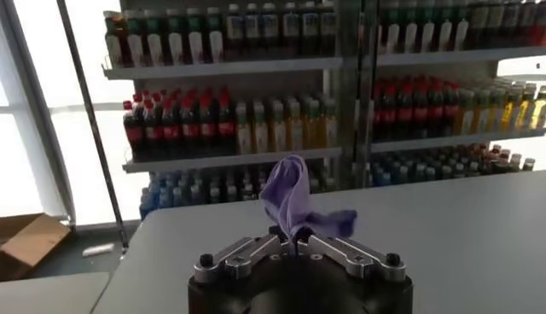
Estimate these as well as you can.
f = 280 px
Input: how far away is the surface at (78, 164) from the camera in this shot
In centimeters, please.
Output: Approx. 172.7cm.
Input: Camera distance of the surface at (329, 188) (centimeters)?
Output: Approx. 125.7cm.
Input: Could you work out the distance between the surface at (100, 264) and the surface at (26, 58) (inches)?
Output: Approx. 47.1in.
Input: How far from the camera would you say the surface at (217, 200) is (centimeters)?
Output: Approx. 119.8cm.
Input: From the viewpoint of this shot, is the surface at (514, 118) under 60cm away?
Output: Nope.
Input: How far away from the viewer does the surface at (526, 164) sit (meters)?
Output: Approx. 1.330m.
